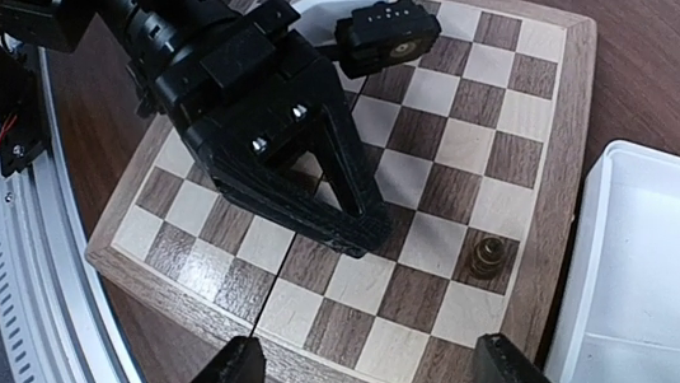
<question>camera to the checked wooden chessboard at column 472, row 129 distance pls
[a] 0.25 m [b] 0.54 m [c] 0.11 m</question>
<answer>a</answer>
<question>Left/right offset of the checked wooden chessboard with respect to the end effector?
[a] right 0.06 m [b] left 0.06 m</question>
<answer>a</answer>
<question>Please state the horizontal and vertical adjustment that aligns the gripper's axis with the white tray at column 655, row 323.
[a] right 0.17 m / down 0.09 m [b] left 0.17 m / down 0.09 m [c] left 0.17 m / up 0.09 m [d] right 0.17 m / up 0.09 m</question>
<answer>a</answer>
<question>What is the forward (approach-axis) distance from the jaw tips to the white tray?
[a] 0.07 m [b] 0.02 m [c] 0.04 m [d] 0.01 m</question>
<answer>a</answer>
